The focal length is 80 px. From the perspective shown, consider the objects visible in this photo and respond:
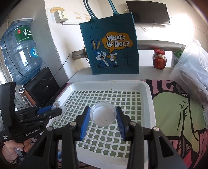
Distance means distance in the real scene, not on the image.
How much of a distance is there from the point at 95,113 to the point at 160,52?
40.9 centimetres

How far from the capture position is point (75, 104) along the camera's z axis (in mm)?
268

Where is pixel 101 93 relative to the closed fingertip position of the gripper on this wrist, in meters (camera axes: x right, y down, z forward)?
(-0.008, -0.016, 0.150)

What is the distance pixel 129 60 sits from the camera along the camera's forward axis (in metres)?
0.347

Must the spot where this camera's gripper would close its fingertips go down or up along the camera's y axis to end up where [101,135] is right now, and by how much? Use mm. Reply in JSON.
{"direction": "down", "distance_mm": 73}

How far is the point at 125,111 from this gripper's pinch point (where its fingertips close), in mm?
97

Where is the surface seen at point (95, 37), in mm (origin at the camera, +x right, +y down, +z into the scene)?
(-37, -242, 330)

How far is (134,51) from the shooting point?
0.310m

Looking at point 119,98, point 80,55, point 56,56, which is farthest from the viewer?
point 80,55

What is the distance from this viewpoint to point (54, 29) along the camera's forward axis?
12.64 inches

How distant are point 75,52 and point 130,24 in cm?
40.4

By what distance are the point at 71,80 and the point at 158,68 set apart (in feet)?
1.649

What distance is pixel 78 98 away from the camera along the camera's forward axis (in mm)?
283

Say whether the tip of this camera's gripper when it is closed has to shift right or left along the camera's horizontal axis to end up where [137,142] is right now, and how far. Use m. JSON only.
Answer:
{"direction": "right", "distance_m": 0.026}

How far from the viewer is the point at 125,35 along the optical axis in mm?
282

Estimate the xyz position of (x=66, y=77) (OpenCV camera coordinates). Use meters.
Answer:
(-0.243, -0.071, 0.488)

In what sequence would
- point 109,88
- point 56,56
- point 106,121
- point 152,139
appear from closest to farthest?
point 152,139 → point 106,121 → point 109,88 → point 56,56

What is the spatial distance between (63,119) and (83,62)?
51.8 centimetres

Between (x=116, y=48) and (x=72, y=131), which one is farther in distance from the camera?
(x=116, y=48)

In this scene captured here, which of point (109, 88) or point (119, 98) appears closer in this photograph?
point (119, 98)

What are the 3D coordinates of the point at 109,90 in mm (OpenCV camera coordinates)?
(23, 10, 282)

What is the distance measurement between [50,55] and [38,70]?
0.406 ft

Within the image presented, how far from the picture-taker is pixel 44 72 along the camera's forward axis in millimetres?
393

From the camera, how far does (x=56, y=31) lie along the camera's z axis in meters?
0.337

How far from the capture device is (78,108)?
9.73 inches

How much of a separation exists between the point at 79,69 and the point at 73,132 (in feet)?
1.901
